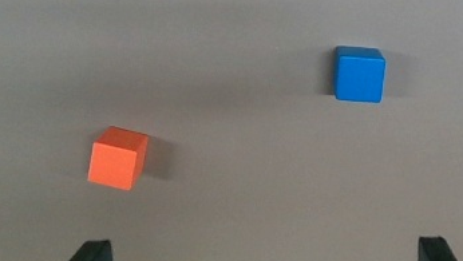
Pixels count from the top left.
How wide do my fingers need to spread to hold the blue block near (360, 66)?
The blue block near (360, 66): about 5.1 centimetres.
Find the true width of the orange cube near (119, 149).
Just about 5.7 centimetres.
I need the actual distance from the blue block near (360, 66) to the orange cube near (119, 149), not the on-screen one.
I get 28.0 centimetres.
